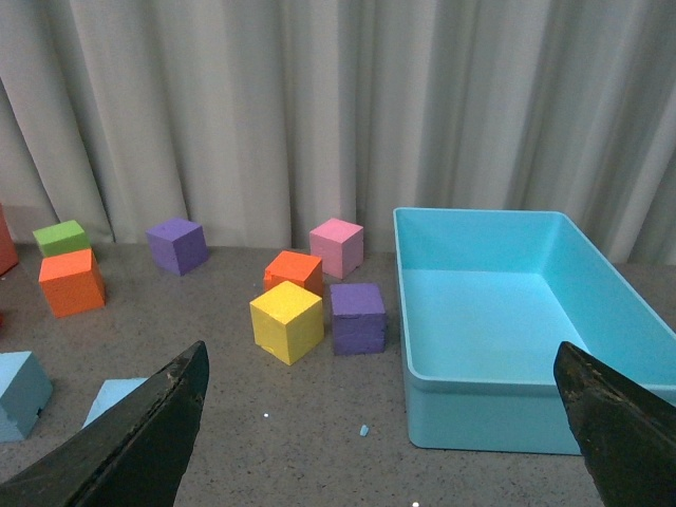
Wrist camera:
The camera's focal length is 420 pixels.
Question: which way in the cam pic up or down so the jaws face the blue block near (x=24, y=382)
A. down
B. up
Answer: A.

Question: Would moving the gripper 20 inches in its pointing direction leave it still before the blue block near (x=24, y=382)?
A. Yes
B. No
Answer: B.

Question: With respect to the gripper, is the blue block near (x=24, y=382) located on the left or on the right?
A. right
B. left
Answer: B.

